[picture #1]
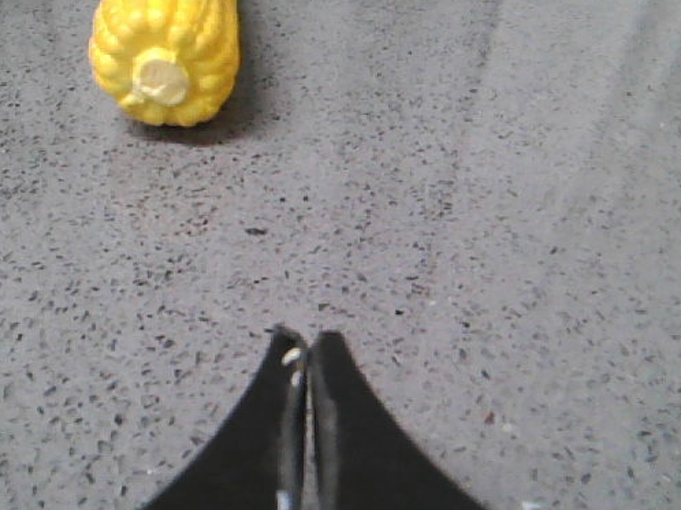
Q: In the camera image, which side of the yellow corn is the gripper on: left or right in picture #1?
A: right
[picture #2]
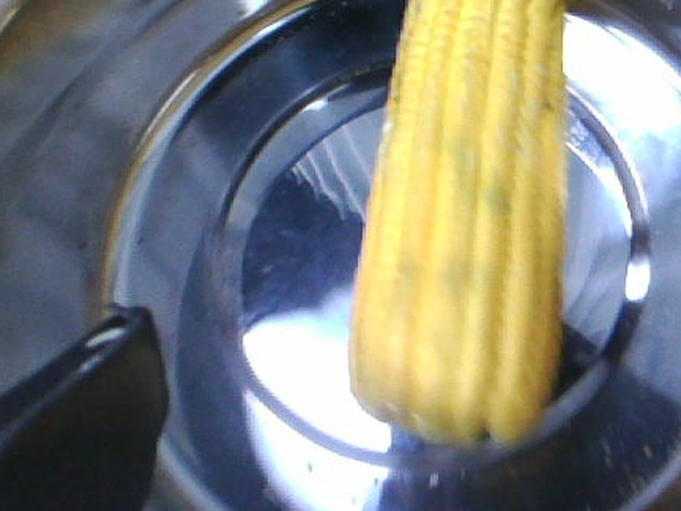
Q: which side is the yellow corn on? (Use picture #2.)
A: right
